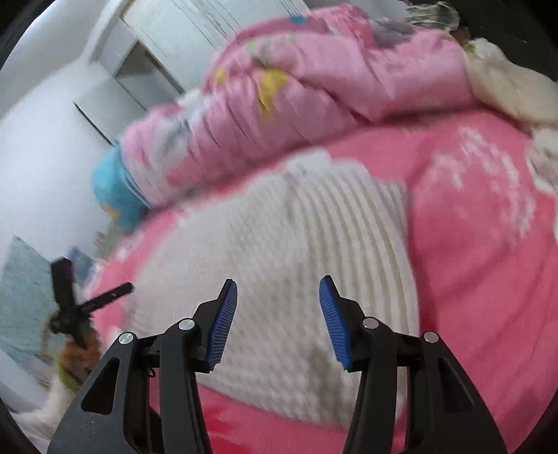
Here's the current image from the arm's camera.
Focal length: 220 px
At what distance from the camera does the spot at (340, 305) appear?
A. 8.9 cm
B. 3.2 cm
C. 1.9 cm
D. 5.3 cm
A
Need the closer of the spot at (185, 203) and the spot at (177, 95) to the camera.
A. the spot at (177, 95)
B. the spot at (185, 203)
B
Report the point-to-point distance between the spot at (338, 404) and the spot at (177, 95).
A. 372.7 cm
B. 188.4 cm
A
Which one's further back, the spot at (318, 269) or the spot at (338, 404)?
A. the spot at (318, 269)
B. the spot at (338, 404)
A
What's the distance from my viewpoint to the spot at (357, 229)?
A. 6.2 cm
B. 10.8 cm
C. 3.5 cm
D. 18.9 cm
D
What is the distance between the camera and the spot at (444, 273)?
A. 15.3 cm
B. 32.6 cm
C. 69.2 cm
D. 146.9 cm
A
